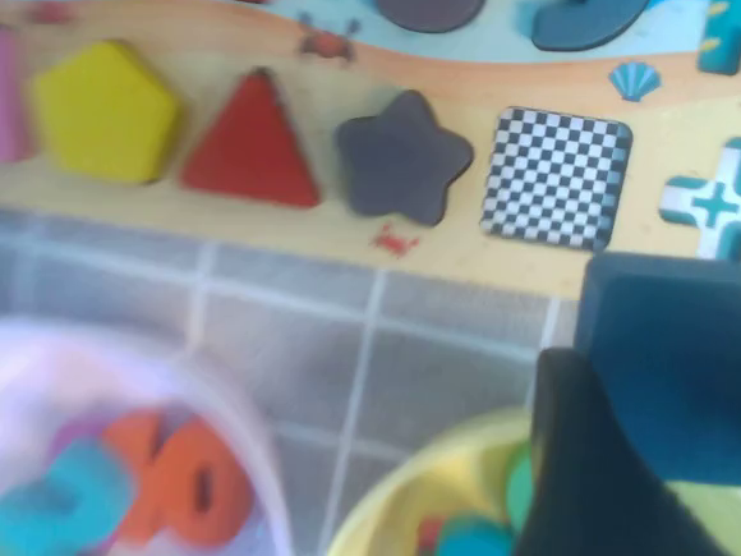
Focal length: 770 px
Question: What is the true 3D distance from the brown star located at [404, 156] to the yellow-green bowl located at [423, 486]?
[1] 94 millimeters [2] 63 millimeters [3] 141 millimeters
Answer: 1

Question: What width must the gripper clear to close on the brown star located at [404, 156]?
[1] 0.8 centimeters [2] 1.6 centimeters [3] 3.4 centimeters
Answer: 3

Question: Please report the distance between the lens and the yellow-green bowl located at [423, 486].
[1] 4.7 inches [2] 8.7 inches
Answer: 2

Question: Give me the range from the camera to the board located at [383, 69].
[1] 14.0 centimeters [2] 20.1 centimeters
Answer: 2

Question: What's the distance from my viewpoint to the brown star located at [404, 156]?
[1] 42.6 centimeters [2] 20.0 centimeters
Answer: 2

